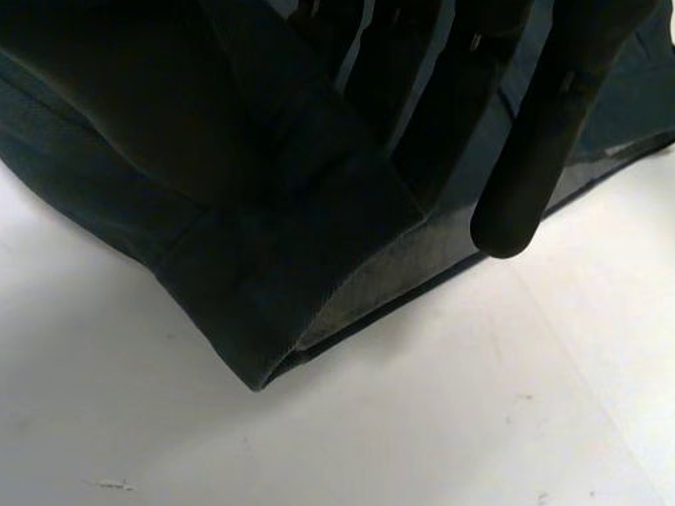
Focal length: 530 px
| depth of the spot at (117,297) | 15 centimeters |
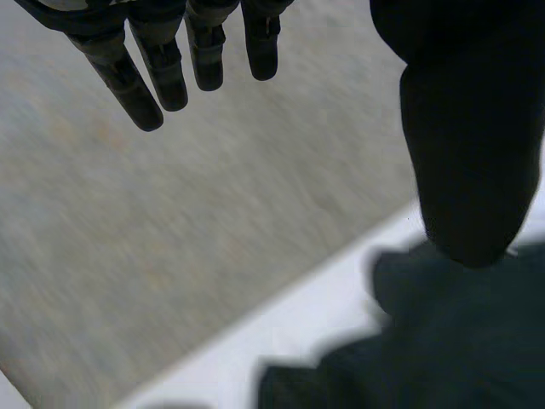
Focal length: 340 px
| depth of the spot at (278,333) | 51 centimeters |
